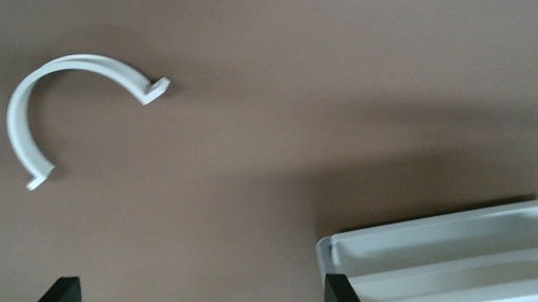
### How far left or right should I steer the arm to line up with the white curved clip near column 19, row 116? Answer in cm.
left: 20.8 cm

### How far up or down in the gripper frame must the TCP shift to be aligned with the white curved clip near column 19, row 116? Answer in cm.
up: 5.1 cm

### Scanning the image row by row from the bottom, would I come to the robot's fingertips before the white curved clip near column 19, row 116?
yes

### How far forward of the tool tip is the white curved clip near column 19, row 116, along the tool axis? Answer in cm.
approx. 26.1 cm

